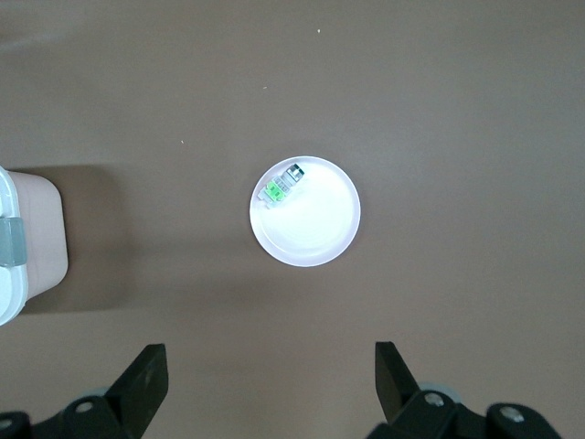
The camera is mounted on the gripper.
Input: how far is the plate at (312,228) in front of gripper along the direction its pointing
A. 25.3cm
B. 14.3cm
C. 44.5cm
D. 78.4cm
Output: C
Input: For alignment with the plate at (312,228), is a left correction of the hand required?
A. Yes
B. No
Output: B
